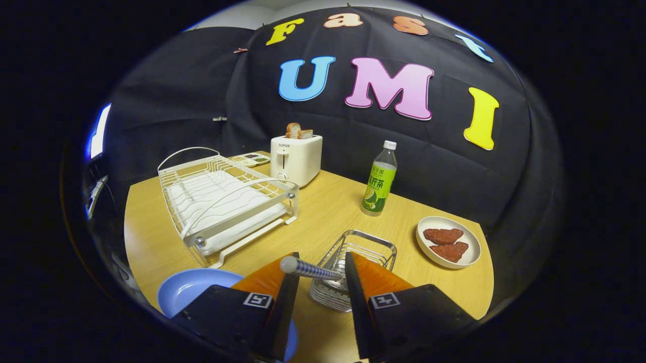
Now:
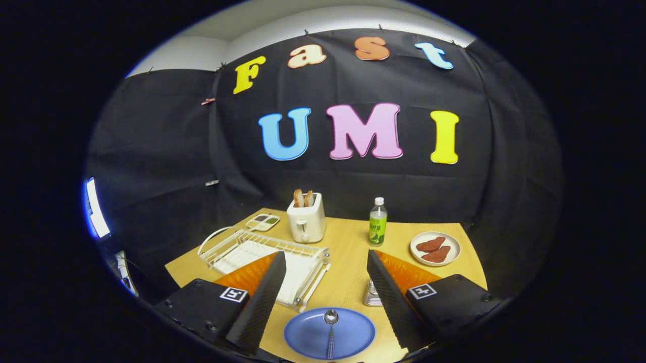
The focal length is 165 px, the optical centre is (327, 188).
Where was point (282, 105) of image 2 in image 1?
[308, 53]
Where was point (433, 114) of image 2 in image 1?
[472, 89]
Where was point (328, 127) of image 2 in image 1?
[350, 75]
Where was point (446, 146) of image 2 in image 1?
[483, 128]
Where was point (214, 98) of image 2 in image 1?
[247, 49]
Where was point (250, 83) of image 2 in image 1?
[283, 37]
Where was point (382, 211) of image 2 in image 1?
[391, 162]
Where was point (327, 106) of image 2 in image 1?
[354, 57]
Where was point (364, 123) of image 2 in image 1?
[391, 77]
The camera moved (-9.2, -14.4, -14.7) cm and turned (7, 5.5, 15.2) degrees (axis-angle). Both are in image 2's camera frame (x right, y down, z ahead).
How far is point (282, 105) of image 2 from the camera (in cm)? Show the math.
Same point in image 1: (308, 53)
Lens distortion: too large to triangulate
Depth ≈ 74.8 cm
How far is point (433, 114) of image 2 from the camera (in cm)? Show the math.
Same point in image 1: (472, 89)
Lens distortion: too large to triangulate
Depth ≈ 59.0 cm
